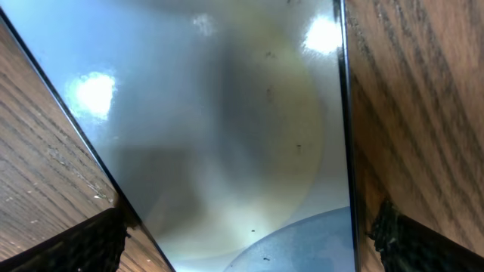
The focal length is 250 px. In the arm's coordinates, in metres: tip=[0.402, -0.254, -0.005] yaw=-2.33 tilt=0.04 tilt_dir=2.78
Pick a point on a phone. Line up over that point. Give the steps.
Phone: at (199, 87)
Spot straight below the gripper: (240, 221)
Offset right in the picture ≈ -0.012 m
Offset up in the picture ≈ 0.053 m
Picture right, in the arm's axes = (cos(yaw), sin(yaw)) = (cos(-2.33), sin(-2.33)) = (-0.688, -0.725)
Picture up, in the arm's axes = (-sin(yaw), cos(yaw)) = (0.725, -0.688)
Move = offset right × picture right + offset up × picture up = -0.012 × (-0.688, -0.725) + 0.053 × (0.725, -0.688) = (0.047, -0.028) m
Goal = tip + move = (0.402, -0.254) + (0.047, -0.028) = (0.449, -0.282) m
Length of the move = √(0.047² + (-0.028)²) = 0.055 m
Lined up before the move (within 0.02 m)? 0.055 ≥ 0.02, so no
